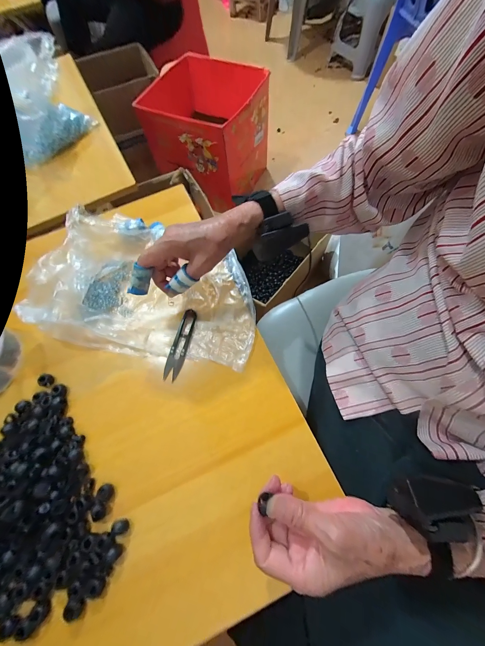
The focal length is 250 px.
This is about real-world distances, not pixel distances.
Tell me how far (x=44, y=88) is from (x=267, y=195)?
51.3 cm

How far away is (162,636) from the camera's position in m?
0.238

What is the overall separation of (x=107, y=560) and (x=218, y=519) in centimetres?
12.1

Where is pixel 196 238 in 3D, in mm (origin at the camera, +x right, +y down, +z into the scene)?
(-52, -95, 277)

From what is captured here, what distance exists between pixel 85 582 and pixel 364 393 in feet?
1.200

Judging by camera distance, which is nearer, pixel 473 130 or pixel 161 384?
pixel 473 130

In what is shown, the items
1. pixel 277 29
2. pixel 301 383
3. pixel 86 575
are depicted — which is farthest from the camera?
pixel 277 29

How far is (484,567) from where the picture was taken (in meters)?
0.197

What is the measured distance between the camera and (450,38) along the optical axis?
0.146 meters

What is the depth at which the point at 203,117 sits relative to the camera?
105.5 cm

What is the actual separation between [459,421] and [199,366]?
29.8 centimetres

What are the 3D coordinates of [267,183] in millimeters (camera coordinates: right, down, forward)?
(118, -651, 1148)

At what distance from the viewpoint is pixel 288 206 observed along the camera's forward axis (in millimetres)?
296

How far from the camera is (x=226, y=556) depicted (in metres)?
0.258

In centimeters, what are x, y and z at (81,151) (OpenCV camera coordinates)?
(-33.4, -35.5, 50.9)

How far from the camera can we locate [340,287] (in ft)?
1.624

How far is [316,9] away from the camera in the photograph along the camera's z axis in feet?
5.933

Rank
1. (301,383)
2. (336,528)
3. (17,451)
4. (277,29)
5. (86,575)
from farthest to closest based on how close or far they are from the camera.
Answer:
(277,29) → (301,383) → (17,451) → (86,575) → (336,528)

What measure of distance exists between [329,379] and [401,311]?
0.120 m

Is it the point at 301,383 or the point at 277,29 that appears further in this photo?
the point at 277,29

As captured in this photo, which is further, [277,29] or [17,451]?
[277,29]

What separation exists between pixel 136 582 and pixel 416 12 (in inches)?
62.10

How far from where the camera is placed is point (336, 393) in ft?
1.057
